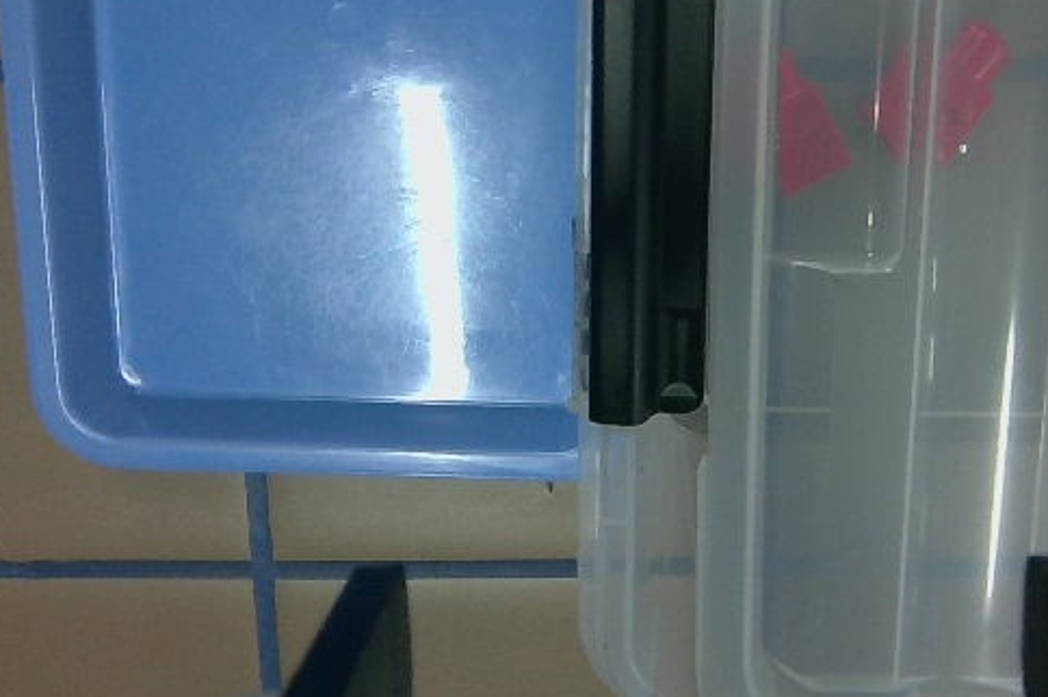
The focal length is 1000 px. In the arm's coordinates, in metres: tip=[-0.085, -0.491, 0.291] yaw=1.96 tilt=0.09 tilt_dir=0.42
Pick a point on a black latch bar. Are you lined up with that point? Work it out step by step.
Black latch bar: at (650, 89)
Where the gripper would land: (674, 335)
Gap right in the picture ~ -0.006 m
Gap up in the picture ~ 0.070 m
Picture right, in the arm's axes = (cos(yaw), sin(yaw)) = (cos(1.96), sin(1.96)) = (-0.379, 0.925)
Picture up, in the arm's axes = (-sin(yaw), cos(yaw)) = (-0.925, -0.379)
Move = gap right * picture right + gap up * picture up = -0.006 * (-0.379, 0.925) + 0.070 * (-0.925, -0.379) = (-0.062, -0.032) m
New position = tip + move = (-0.085, -0.491) + (-0.062, -0.032) = (-0.147, -0.523) m
Length of the move = sqrt((-0.062)**2 + (-0.032)**2) = 0.070 m
Lined up (within 0.02 m)? 0.070 >= 0.02, so no
